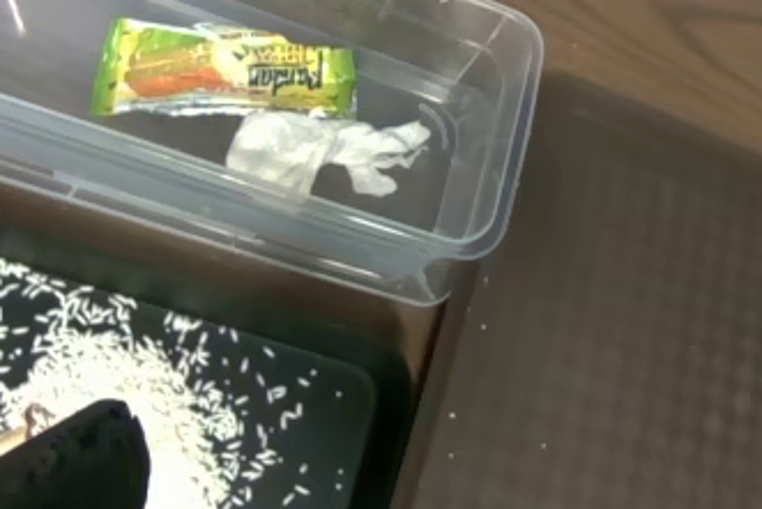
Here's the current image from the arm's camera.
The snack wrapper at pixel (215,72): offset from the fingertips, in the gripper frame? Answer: left: 13.5 centimeters; down: 5.9 centimeters; forward: 32.0 centimeters
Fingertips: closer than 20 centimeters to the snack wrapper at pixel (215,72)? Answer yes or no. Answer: no
